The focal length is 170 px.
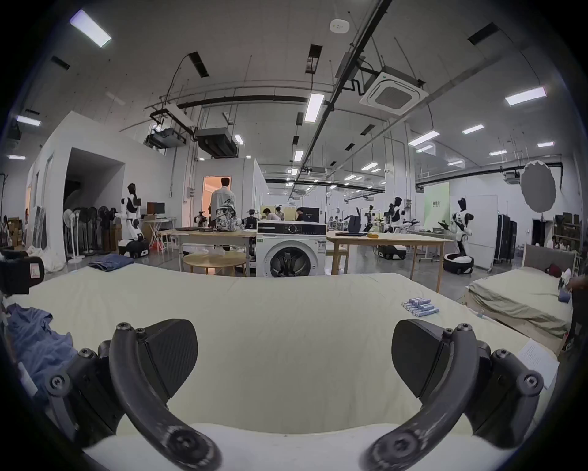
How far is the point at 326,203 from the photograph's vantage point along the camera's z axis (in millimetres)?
7333

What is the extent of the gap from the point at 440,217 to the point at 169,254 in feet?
22.421

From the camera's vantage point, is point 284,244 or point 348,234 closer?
point 284,244

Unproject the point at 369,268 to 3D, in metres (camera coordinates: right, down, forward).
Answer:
(1.571, 0.679, 3.390)

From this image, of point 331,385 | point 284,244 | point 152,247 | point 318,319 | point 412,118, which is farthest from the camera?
point 412,118

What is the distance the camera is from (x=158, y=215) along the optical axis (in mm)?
4414

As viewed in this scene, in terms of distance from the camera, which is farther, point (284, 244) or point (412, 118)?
point (412, 118)

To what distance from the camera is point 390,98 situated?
225.5 cm

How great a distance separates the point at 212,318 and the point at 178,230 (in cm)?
139.2

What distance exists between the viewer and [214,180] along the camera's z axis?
238.74 inches

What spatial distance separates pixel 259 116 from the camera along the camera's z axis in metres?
5.532

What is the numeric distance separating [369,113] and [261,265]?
659.4 centimetres

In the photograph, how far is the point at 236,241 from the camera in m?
1.559

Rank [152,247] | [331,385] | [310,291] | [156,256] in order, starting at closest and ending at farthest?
[331,385]
[310,291]
[156,256]
[152,247]

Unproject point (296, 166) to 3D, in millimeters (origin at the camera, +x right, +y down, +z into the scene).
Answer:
(103, -3094, 7439)

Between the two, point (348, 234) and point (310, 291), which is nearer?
point (310, 291)

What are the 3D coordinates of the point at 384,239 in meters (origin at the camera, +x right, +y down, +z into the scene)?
(0.855, 0.040, 1.507)

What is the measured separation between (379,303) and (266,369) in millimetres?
508

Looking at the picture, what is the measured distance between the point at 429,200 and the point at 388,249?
2197 mm

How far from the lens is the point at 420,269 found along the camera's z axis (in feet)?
9.753

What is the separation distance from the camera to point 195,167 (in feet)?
18.595

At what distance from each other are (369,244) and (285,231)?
2.586ft

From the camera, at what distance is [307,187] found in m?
7.454
